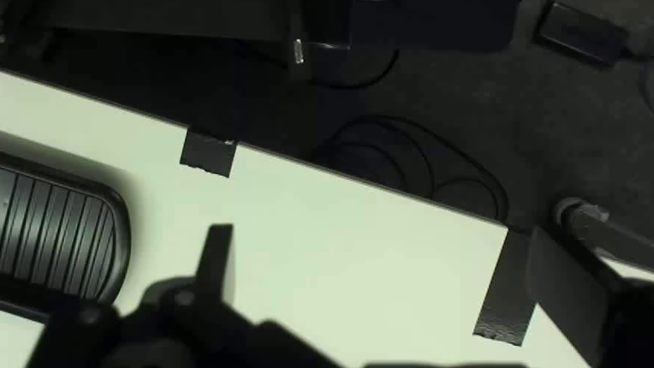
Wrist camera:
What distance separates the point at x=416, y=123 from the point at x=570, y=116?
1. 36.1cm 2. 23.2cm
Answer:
1. 36.1cm
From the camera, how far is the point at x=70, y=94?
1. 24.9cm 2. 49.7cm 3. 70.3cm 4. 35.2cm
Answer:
2. 49.7cm
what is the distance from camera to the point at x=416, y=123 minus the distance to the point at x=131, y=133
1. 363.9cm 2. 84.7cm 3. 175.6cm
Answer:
2. 84.7cm
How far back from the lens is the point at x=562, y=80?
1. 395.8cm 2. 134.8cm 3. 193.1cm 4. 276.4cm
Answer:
2. 134.8cm
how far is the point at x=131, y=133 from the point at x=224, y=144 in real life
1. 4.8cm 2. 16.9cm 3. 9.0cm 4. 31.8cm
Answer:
3. 9.0cm
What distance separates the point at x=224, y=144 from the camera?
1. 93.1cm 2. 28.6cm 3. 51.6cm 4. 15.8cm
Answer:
3. 51.6cm
